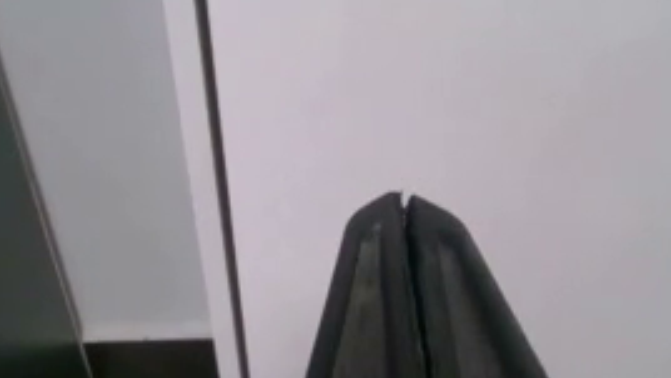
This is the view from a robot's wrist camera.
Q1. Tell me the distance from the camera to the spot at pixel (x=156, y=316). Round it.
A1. 0.73 meters

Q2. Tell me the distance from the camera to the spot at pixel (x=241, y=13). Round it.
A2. 0.27 meters

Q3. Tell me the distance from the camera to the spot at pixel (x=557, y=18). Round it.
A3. 0.27 meters

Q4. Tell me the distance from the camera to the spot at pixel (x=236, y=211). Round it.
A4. 0.31 meters

